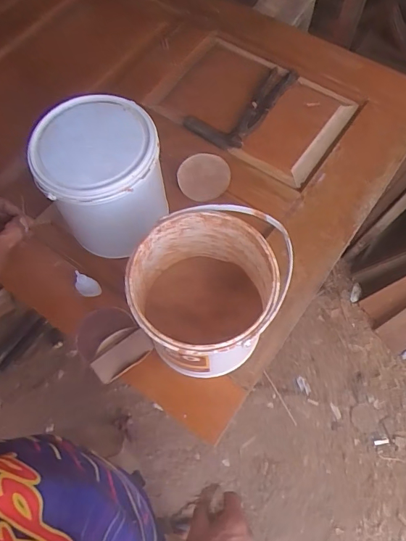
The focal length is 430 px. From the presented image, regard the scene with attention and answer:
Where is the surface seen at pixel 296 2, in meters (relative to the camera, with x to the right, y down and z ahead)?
(0.236, -0.678, 1.077)

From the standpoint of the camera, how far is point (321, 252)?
28.39 inches

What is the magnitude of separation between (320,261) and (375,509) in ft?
3.336

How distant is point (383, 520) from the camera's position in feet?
4.254

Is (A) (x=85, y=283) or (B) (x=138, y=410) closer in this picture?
(A) (x=85, y=283)

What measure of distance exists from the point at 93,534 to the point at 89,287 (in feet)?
1.236

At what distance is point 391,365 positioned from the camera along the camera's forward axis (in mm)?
1477

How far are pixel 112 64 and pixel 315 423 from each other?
1217 millimetres

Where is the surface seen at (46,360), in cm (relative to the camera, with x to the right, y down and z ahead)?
(-56.5, 32.2, 153.0)

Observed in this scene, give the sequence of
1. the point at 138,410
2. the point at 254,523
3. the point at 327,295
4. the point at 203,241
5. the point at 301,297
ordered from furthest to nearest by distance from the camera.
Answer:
1. the point at 327,295
2. the point at 138,410
3. the point at 254,523
4. the point at 301,297
5. the point at 203,241

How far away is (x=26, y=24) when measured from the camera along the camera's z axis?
1.005 m

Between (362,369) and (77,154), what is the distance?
1.250m

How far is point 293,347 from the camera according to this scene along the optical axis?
1.477 m

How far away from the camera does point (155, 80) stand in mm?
927

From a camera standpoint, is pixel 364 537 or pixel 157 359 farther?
pixel 364 537

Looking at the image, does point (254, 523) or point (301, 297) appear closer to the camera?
point (301, 297)

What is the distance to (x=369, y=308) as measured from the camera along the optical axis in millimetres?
1500

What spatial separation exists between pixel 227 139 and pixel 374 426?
109.3cm

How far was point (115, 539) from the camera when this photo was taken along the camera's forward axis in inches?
15.76

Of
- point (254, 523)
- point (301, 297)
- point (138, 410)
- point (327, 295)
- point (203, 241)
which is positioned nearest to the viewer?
point (203, 241)

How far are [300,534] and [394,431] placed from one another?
44.8 cm

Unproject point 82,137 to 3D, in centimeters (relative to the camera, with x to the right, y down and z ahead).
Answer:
(-17.1, -18.9, 60.4)

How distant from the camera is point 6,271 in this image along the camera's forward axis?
714 mm
